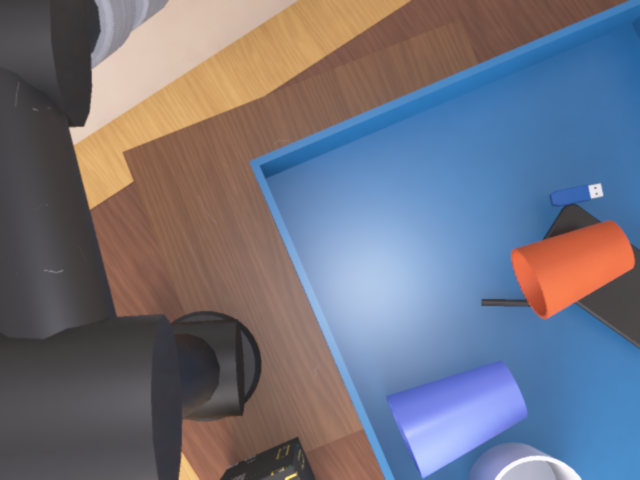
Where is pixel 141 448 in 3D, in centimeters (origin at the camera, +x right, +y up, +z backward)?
(-6.5, -7.6, -33.6)

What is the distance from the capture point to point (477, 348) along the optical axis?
33.81 inches

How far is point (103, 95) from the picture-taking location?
153.6cm

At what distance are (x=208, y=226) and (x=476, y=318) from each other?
0.267 meters

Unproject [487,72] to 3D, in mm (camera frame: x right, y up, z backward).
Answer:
(151, 151, -829)

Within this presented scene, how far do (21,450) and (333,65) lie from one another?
620mm

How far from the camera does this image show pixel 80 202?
39.7 centimetres

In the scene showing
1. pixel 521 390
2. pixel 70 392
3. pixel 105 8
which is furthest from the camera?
pixel 521 390

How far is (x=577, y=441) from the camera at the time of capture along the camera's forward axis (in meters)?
0.850

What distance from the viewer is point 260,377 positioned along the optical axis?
2.816 ft

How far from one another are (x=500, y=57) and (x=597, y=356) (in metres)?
0.291

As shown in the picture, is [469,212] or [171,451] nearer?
[171,451]

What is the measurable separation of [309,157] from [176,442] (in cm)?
50.6

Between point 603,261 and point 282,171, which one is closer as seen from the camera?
point 603,261

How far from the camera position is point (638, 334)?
84.0 cm

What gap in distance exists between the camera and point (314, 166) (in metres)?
0.876

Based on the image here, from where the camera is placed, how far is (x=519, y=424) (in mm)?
852

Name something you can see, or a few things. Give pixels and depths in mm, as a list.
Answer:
- USB stick [575, 195]: 834 mm
